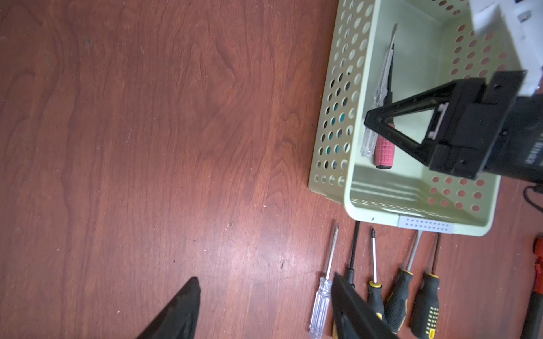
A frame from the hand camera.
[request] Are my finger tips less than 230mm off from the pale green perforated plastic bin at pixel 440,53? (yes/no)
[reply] no
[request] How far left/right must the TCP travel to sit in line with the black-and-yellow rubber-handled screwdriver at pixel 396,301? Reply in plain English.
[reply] Roughly 185mm to the right for the black-and-yellow rubber-handled screwdriver at pixel 396,301.
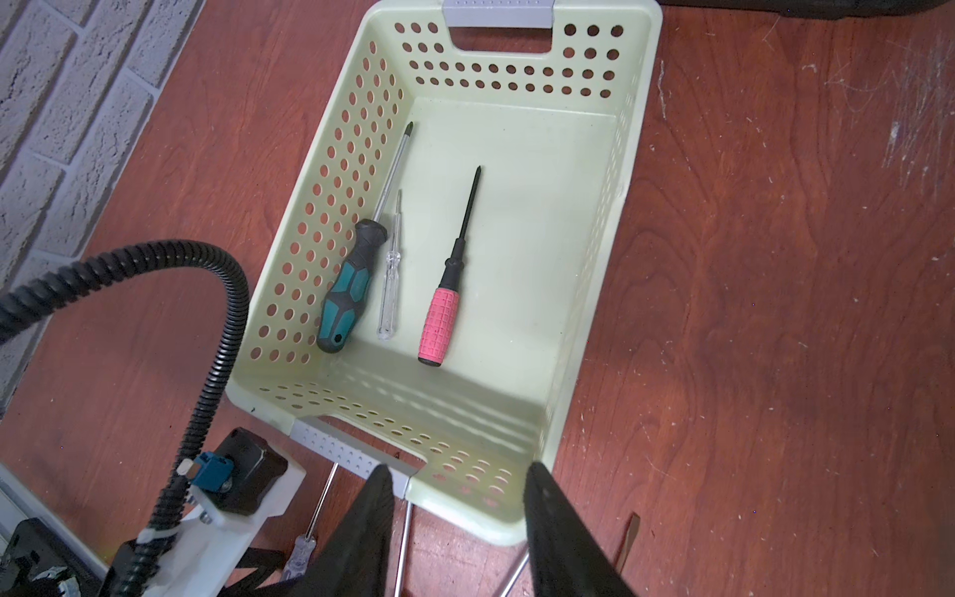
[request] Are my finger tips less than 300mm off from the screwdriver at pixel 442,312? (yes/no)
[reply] yes
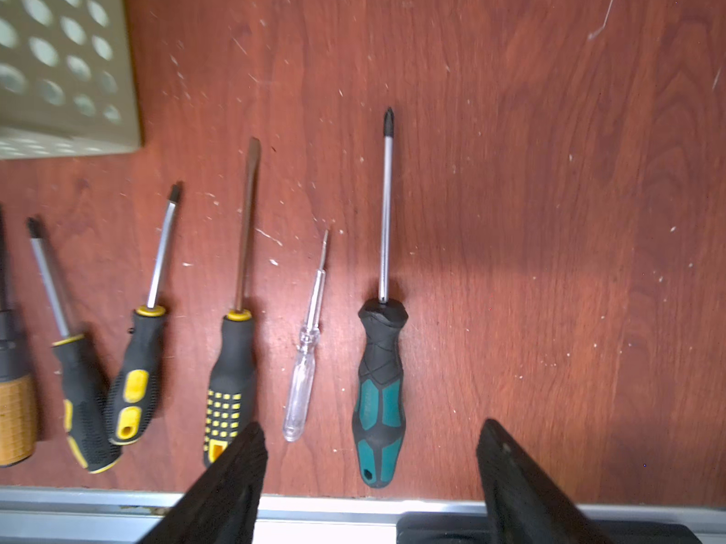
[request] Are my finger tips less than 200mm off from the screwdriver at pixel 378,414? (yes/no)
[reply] yes
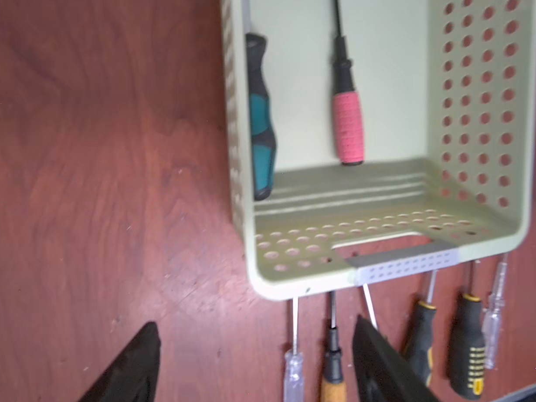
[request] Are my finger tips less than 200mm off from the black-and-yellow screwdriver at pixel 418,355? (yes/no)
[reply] no
